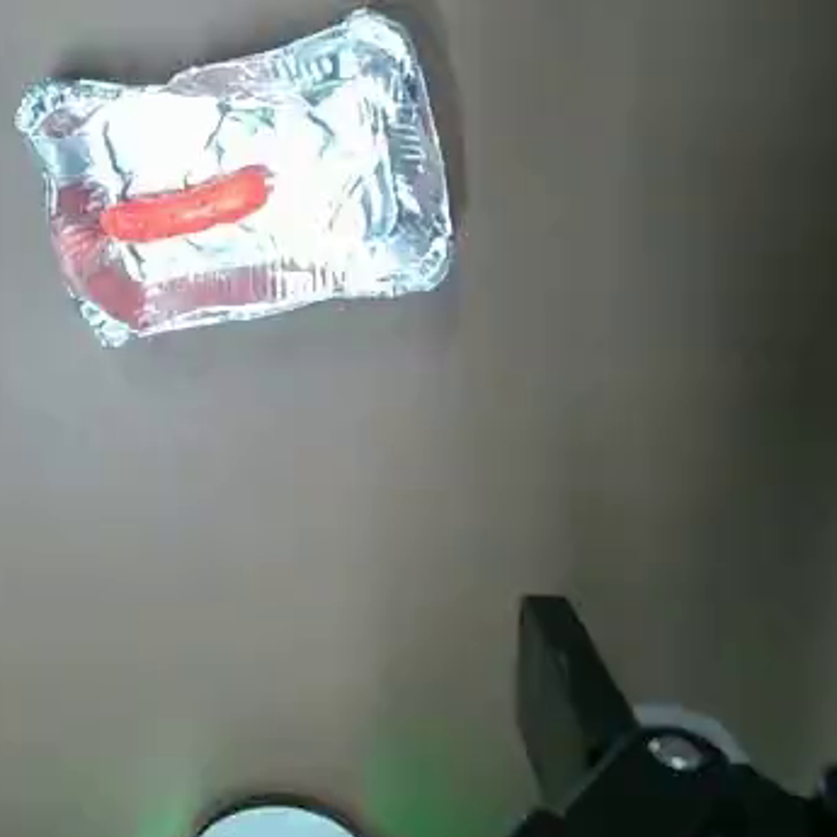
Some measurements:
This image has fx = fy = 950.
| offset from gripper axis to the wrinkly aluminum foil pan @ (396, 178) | 59 millimetres to the right, then 74 millimetres up. |
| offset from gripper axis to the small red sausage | 66 millimetres to the left, then 53 millimetres up. |
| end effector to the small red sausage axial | 417 millimetres. |
